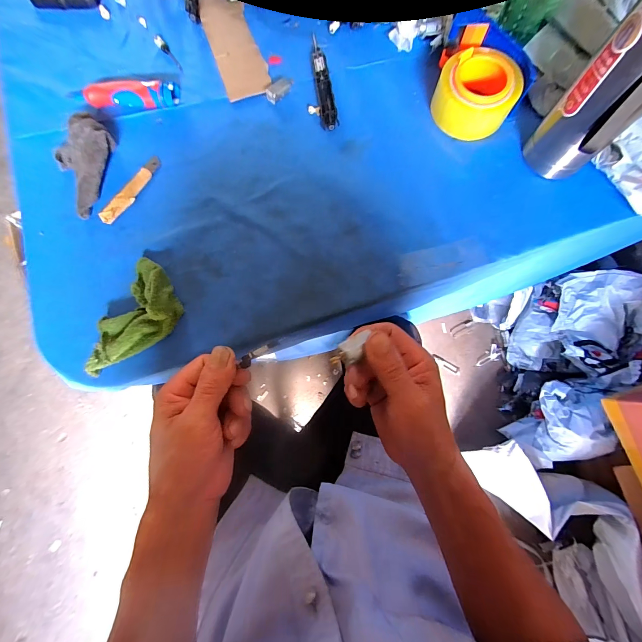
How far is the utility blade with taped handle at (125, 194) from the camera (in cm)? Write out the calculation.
Opposite edges: (160, 161), (102, 222)
Actual span ≈ 11.6 cm
Apparent span = √((160 − 102)² + (222 − 161)²) = 84 px
Focal length ≈ 310 px
Distance = focal length × actual span ÷ apparent span = 310 × 11.6 ÷ 84 = 42.8 cm
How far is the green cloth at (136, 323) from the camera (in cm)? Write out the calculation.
Opposite edges: (163, 268), (93, 376)
Actual span ≈ 15.1 cm
Apparent span = √((163 − 93)² + (376 − 268)²) = 129 px
Distance = focal length × actual span ÷ apparent span = 310 × 15.1 ÷ 129 = 36.3 cm
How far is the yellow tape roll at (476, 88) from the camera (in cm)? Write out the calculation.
Opposite edges: (432, 95), (522, 95)
Actual span ≈ 12.1 cm
Apparent span = 522 − 432 = 90 px
Distance = focal length × actual span ÷ apparent span = 310 × 12.1 ÷ 90 = 41.7 cm
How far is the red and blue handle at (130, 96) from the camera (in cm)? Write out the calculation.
Opposite edges: (81, 92), (179, 95)
Actual span ≈ 14.2 cm
Apparent span = √((179 − 81)² + (95 − 92)²) = 98 px
Distance = focal length × actual span ÷ apparent span = 310 × 14.2 ÷ 98 = 44.9 cm
